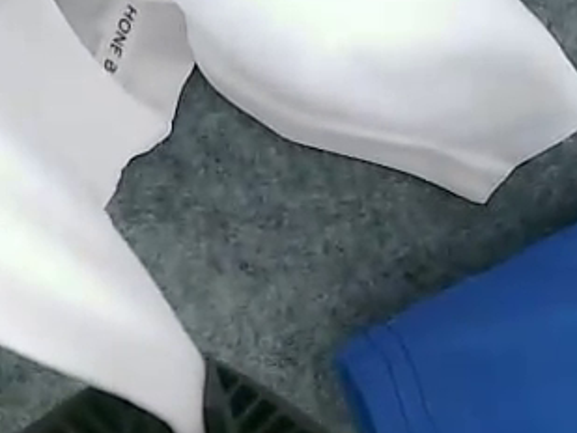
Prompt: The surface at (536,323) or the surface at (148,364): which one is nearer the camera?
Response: The surface at (148,364).

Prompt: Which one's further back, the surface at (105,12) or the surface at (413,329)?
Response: The surface at (413,329).

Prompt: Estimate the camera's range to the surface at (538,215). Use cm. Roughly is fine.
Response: 29 centimetres.

